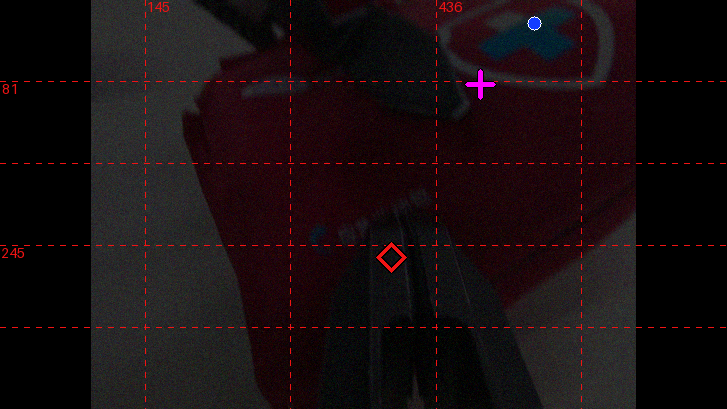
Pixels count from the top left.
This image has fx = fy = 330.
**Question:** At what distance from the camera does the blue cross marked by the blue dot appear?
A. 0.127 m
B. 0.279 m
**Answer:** A

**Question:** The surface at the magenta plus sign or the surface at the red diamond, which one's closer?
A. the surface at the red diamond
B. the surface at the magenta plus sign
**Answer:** A

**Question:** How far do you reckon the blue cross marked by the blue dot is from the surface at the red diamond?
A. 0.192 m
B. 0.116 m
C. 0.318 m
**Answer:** B

